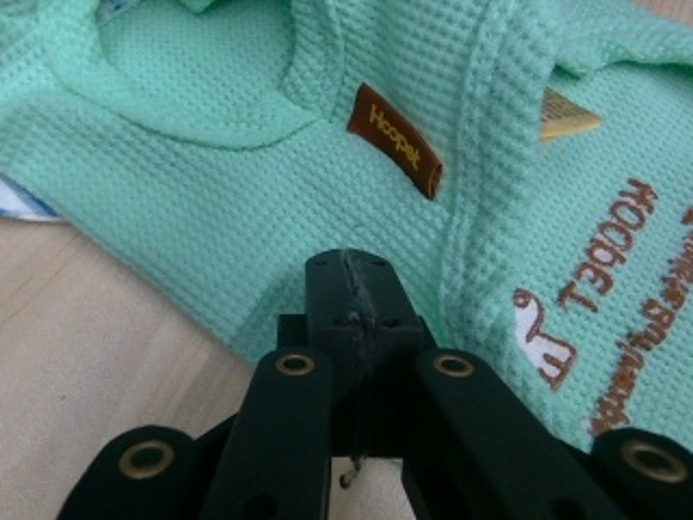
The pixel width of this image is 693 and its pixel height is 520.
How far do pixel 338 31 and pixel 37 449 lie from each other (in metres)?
0.12

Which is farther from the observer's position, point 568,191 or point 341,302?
point 568,191

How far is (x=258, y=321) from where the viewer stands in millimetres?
95

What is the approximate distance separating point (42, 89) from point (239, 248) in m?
0.07

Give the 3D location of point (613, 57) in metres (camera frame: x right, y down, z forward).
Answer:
(0.081, -0.062, 0.150)

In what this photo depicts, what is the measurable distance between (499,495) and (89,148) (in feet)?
0.38

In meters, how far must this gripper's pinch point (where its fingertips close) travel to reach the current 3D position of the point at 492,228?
0.04

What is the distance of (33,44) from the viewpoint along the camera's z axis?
0.12 metres

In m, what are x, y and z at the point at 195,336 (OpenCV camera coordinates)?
(-0.036, 0.018, 0.108)

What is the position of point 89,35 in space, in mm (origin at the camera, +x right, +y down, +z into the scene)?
(-70, -61, 121)

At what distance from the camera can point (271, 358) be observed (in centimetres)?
7.1

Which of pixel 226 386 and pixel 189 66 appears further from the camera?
pixel 189 66

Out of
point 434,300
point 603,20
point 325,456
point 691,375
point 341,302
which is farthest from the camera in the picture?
point 603,20

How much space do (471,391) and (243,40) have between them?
11.5 cm

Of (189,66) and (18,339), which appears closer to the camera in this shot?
(18,339)

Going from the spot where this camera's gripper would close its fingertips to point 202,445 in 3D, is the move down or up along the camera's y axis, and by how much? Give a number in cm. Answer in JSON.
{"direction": "down", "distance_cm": 1.7}

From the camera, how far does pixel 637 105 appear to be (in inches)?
5.81

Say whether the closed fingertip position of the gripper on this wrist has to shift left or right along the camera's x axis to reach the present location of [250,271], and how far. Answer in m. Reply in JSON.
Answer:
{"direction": "left", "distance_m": 0.019}

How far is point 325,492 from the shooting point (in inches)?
2.08

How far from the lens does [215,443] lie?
0.06 metres

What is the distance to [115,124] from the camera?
0.378ft

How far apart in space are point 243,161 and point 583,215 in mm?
92

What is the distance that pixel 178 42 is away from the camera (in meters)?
0.13

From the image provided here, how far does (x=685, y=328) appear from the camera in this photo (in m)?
0.13

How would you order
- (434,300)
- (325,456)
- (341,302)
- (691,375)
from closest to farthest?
(325,456) < (341,302) < (434,300) < (691,375)

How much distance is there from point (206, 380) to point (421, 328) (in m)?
0.06

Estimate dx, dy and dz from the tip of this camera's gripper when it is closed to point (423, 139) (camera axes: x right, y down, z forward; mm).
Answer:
(20, -38, 7)
